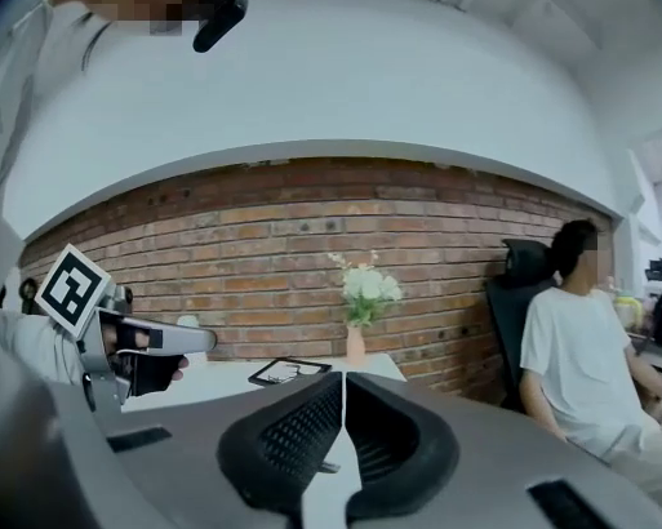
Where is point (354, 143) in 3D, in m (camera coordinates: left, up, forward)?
(-0.063, 0.360, 0.529)

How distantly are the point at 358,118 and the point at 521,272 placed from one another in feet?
2.437

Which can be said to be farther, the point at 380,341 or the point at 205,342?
the point at 380,341

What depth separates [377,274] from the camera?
0.452m

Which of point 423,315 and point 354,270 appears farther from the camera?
point 423,315

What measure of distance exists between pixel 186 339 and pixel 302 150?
57.7 centimetres

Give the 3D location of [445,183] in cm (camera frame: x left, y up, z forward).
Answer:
(-43.6, 31.7, 65.0)

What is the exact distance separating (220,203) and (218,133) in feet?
0.761

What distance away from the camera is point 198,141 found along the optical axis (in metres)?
0.495

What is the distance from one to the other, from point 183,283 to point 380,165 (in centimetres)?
82.2

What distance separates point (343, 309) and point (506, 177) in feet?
3.078

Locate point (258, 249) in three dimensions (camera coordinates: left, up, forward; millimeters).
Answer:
(240, 50, 635)

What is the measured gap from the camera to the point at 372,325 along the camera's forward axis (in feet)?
2.074

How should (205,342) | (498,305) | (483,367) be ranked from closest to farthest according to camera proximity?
(205,342)
(498,305)
(483,367)

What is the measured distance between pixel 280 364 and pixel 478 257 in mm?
821

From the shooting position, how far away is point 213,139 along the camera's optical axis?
49.7cm

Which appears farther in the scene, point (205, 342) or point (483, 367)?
point (483, 367)

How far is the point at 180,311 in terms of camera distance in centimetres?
62.5

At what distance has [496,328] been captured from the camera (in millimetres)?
486

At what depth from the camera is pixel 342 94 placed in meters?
0.506

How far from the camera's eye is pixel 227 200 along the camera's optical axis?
637 millimetres

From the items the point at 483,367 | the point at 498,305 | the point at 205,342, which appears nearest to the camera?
the point at 205,342

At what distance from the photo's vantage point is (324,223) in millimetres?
641
